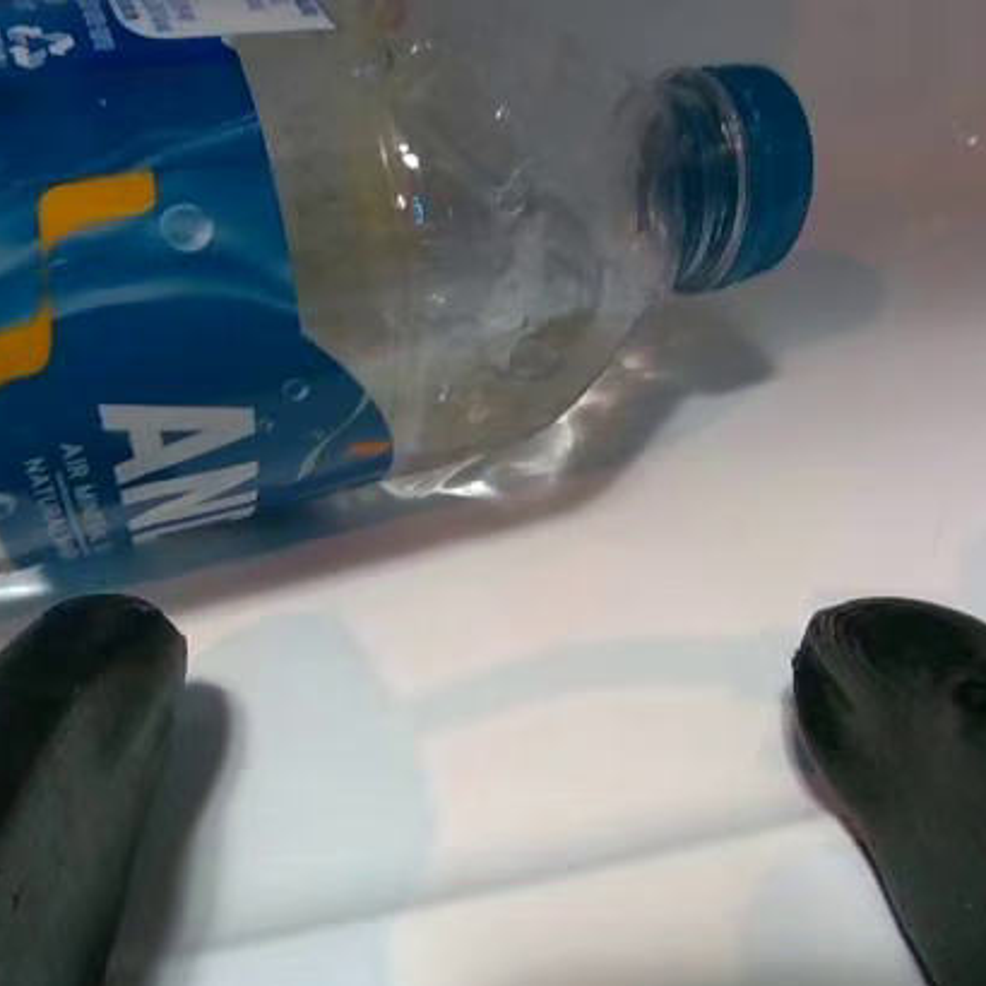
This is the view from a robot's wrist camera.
Q1. How wide should I open the fingers to get around the blue cap @ (741, 155)? Measure in m. Just the number.
A1. 0.019

Q2. What depth would a depth sensor at the camera report for the bottle @ (25, 282)? Measure in m. Just the number.
A2. 0.093

